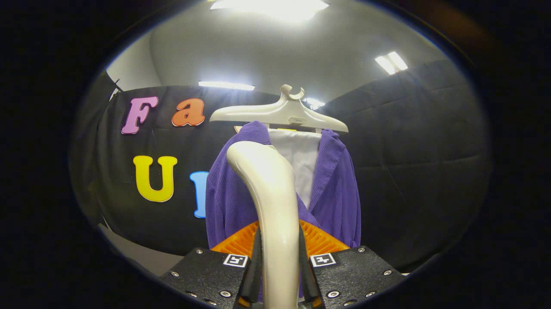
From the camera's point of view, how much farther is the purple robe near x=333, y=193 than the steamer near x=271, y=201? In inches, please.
7.2
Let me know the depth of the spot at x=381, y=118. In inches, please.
24.2
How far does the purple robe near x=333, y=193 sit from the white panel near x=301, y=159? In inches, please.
4.6
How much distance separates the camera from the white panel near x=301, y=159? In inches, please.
12.1
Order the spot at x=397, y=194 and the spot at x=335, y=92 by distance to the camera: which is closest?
spot at x=397, y=194
